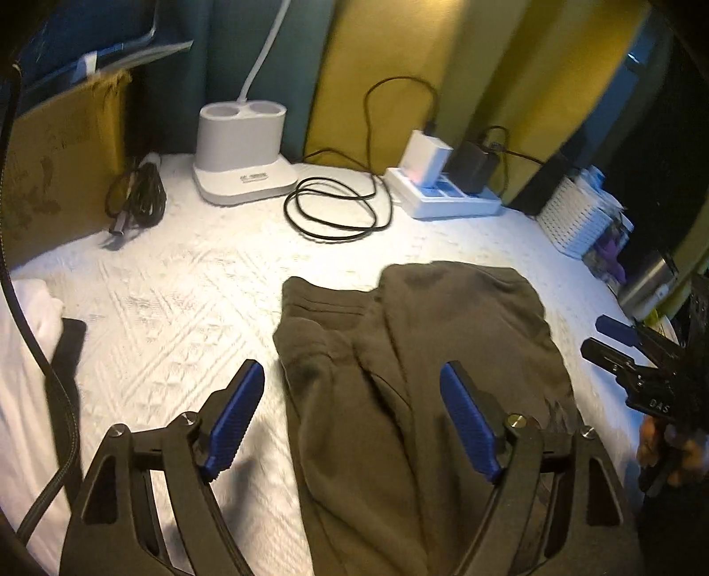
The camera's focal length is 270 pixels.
<question>please estimate depth for the spot at (198, 494)</question>
<answer>Roughly 0.043 meters.</answer>
<question>distance from the spot at (272, 500) to the spot at (223, 227)?</question>
<answer>Roughly 0.197 meters.</answer>
<question>The spot at (411, 169) is how far from the camera?</question>
<answer>Roughly 0.286 meters.</answer>
<question>Estimate how far from the lens the spot at (223, 227) is.</question>
<answer>Roughly 0.200 meters.</answer>
<question>How much distance separates the camera from the spot at (435, 344)?</question>
<answer>Roughly 0.171 meters.</answer>
<question>How far is the spot at (249, 210) located from the spot at (538, 100)?</question>
<answer>Roughly 0.393 meters.</answer>
<question>How far off is the spot at (198, 494) from the spot at (411, 169)?</question>
<answer>Roughly 0.326 meters.</answer>
